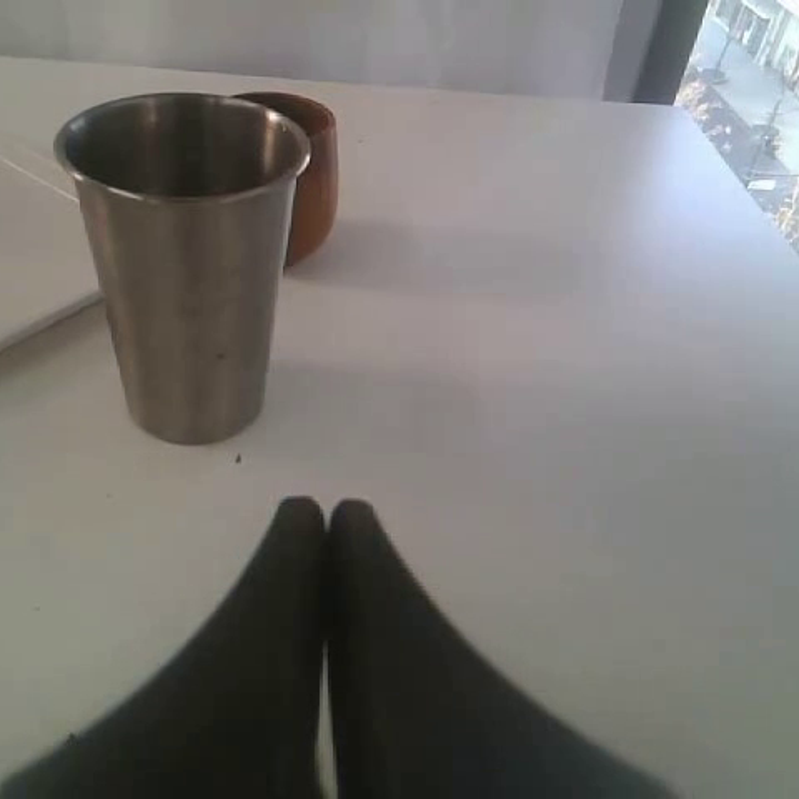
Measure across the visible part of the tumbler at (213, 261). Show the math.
Real size ≈ 13.6 cm
Opposite edges: (167, 95), (257, 416)
Apparent size = √((257 − 167)² + (416 − 95)²) = 333 px
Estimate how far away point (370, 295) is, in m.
0.45
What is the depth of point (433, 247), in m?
0.49
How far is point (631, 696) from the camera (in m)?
0.27
